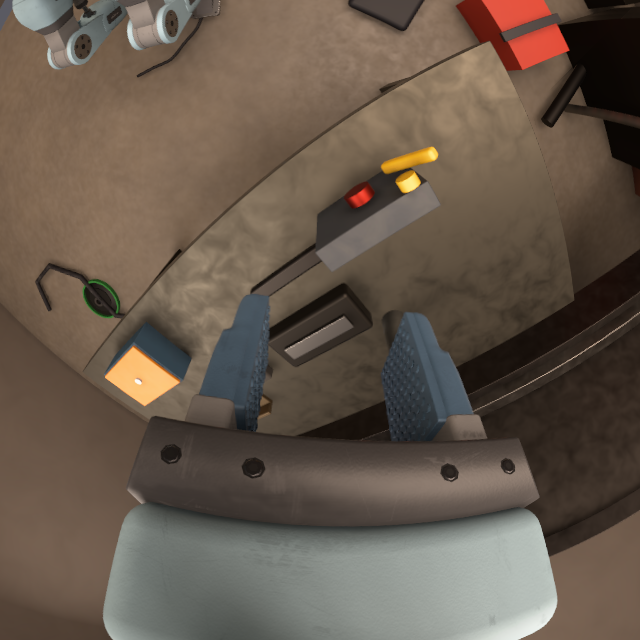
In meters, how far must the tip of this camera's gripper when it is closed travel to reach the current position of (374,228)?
0.301

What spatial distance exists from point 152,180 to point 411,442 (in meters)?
1.614

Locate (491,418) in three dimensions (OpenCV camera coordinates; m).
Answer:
(0.567, 0.326, 0.888)

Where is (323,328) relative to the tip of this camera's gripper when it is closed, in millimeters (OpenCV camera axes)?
(2, 9, 503)

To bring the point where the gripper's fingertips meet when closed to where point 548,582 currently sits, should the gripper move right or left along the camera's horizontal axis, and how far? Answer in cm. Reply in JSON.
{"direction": "right", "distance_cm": 4.4}

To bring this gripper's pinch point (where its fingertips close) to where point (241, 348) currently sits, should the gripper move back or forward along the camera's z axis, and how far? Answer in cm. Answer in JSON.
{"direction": "back", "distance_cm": 3.9}

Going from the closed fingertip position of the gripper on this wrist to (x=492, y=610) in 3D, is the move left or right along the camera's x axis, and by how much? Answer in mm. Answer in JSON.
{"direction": "right", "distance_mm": 28}

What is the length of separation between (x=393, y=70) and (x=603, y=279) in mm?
1126

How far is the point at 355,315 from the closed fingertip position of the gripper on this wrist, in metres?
0.500

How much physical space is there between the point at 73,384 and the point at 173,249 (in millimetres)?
1807

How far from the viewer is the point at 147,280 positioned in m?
1.618

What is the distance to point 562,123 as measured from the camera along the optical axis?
0.990m

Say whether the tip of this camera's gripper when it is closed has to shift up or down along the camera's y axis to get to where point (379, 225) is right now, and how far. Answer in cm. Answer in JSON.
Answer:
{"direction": "up", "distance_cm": 13.2}

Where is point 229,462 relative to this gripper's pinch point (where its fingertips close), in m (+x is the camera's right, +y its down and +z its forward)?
(-0.023, 0.021, -0.074)

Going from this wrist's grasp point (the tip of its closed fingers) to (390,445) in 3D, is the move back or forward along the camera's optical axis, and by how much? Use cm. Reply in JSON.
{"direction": "back", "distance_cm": 6.6}

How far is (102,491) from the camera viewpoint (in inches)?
73.61

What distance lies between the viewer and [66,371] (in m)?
2.107

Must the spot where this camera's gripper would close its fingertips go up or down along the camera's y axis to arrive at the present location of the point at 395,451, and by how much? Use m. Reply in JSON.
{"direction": "down", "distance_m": 0.022}

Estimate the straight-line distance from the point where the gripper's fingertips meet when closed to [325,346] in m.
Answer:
0.553

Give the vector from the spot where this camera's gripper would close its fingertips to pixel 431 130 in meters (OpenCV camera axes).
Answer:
(0.184, -0.329, 0.307)
